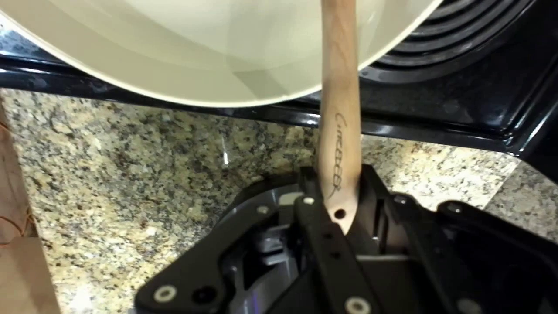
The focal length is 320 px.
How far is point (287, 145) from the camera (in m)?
0.367
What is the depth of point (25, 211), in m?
1.405
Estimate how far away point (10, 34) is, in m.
0.217
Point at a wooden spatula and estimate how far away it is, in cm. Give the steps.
Pixel: (340, 155)
Endpoints: (321, 116), (360, 116)
Span in pixels = 360 - 321 = 39 px
True span: about 2.0 cm
Depth = focal length * true span / span in pixels = 320 * 2.0 / 39 = 16.4 cm
